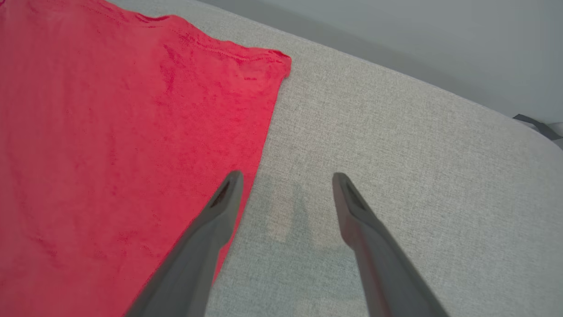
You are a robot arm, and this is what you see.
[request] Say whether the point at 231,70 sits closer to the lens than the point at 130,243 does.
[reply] No.
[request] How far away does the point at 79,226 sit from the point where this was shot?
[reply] About 175 mm.
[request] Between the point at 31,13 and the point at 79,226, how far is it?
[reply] About 203 mm.
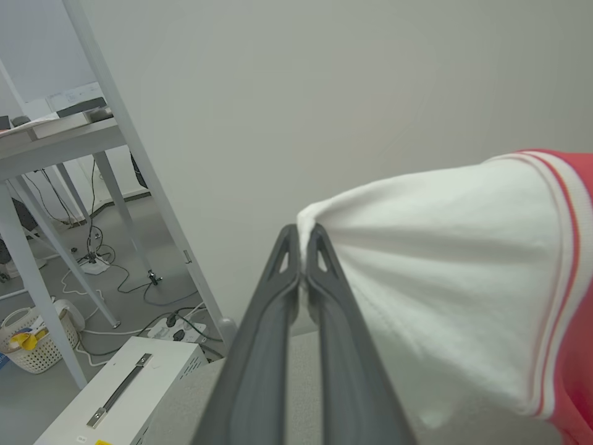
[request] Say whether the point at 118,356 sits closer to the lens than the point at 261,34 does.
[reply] No.
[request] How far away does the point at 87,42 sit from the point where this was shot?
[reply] About 447 mm.
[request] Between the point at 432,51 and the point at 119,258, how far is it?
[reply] About 1730 mm.
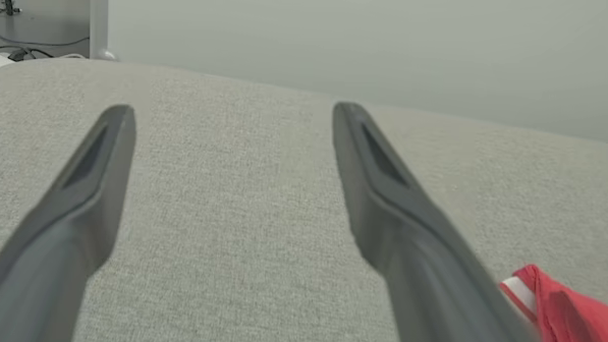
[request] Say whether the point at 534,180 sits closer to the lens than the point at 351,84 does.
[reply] Yes.
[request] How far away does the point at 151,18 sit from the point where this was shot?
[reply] About 664 mm.
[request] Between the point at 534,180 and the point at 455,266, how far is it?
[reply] About 379 mm.
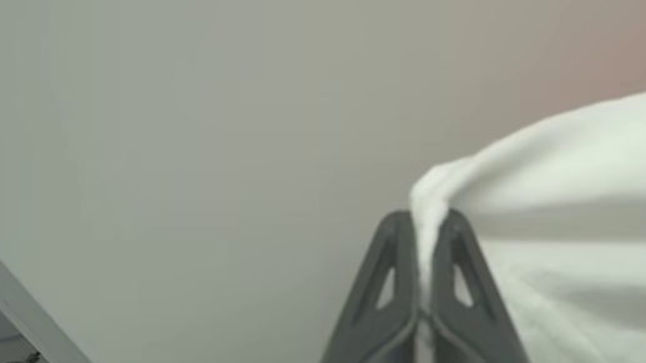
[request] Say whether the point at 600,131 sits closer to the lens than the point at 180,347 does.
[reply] Yes.
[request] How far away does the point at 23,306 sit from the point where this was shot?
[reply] About 422 mm.
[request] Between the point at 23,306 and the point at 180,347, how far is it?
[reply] About 105 mm.
